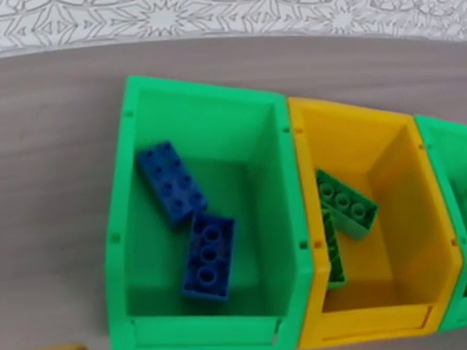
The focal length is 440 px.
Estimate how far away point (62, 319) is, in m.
0.257
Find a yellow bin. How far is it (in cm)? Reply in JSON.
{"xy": [404, 268], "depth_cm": 34.7}
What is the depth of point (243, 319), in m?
0.256
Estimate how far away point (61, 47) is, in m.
0.417
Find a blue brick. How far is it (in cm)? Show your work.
Location: (164, 171)
Endpoints: (153, 191), (187, 172)
Size in the image = sqrt((187 - 153)**2 + (191 - 172)**2) = 39 px
Real size ~ 2.9 cm
Depth = focal length * real size / size in the image = 440 * 2.9 / 39 = 32.7 cm
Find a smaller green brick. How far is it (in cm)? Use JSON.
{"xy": [352, 209], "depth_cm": 35.9}
